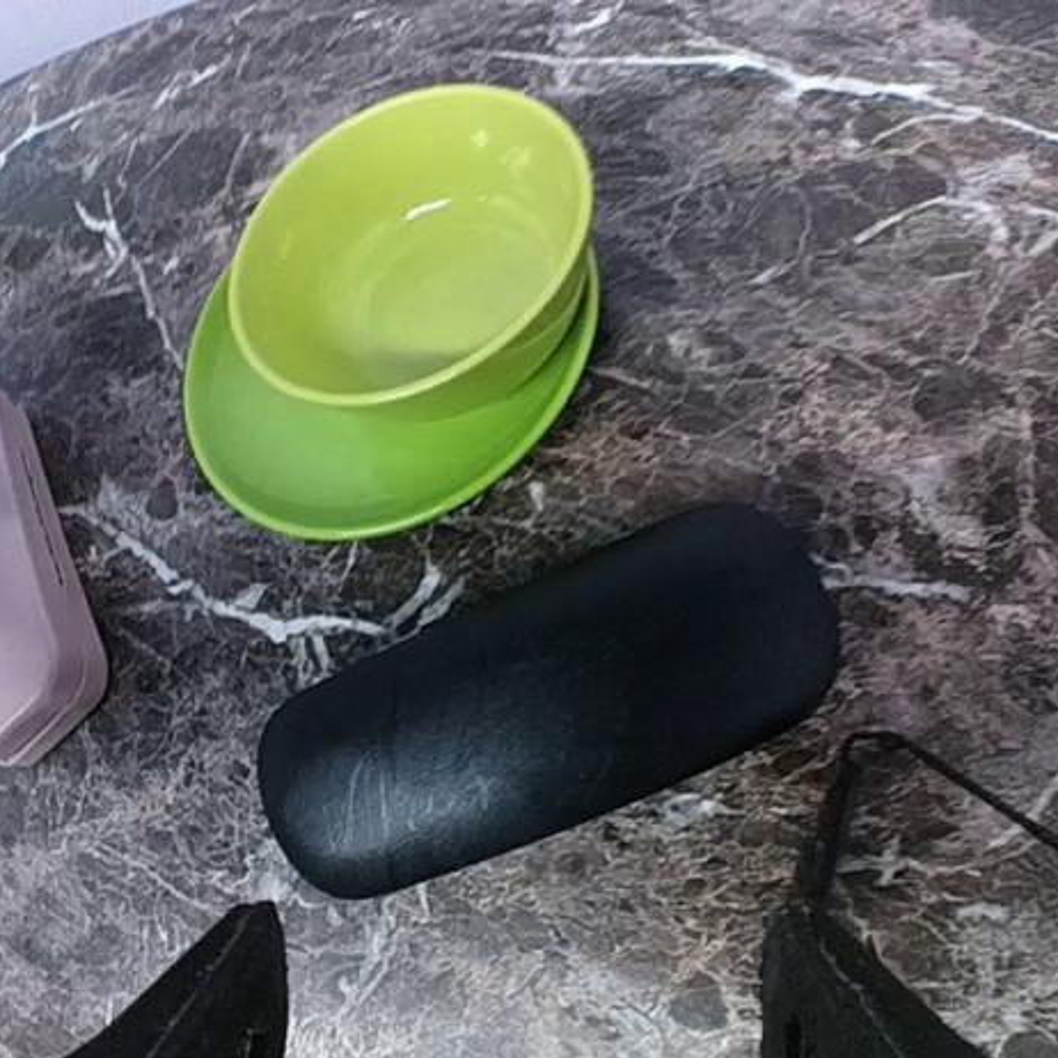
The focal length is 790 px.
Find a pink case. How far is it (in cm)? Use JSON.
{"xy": [17, 640], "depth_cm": 24.2}
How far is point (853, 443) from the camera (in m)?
0.21
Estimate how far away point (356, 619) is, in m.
0.24
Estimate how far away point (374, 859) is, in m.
0.19
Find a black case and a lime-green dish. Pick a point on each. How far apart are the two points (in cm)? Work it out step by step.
Black case: at (617, 676), depth ≈ 18.0 cm
Lime-green dish: at (413, 262), depth ≈ 25.3 cm
Gap across the image ≈ 14.0 cm
Depth gap = 25.3 − 18.0 = 7.3 cm
Total distance = √(gap across the image² + depth gap²) = √(14.0² + 7.3²) = 15.8 cm
